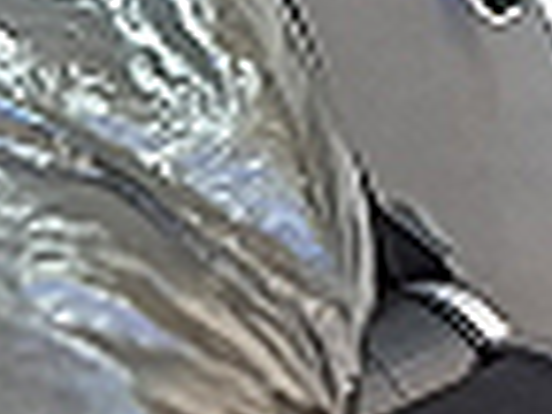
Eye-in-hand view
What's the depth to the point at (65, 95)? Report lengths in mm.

148 mm

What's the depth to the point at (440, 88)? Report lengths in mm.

565 mm

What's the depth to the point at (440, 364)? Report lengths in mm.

378 mm

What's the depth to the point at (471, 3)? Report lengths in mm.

585 mm

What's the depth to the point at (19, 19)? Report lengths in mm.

155 mm

